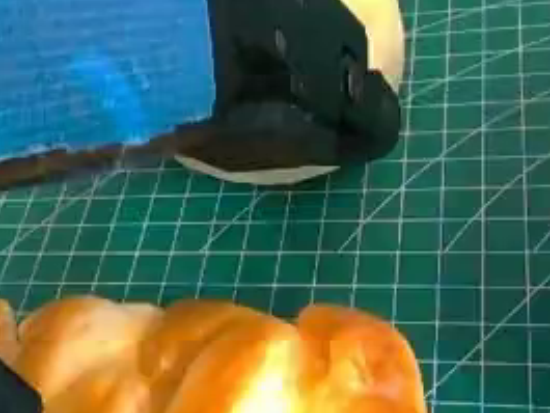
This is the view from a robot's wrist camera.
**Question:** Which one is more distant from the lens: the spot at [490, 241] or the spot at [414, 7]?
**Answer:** spot at [414, 7]

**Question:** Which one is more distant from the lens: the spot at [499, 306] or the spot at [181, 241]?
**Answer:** spot at [181, 241]

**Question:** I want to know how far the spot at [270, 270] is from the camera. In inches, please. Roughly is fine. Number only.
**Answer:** 8

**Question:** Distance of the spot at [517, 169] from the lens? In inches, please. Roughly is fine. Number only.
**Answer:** 8

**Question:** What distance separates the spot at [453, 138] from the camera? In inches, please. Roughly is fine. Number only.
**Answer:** 8

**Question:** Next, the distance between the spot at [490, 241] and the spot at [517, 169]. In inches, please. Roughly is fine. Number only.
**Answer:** 1

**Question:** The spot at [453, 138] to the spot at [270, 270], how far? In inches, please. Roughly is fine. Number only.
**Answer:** 2

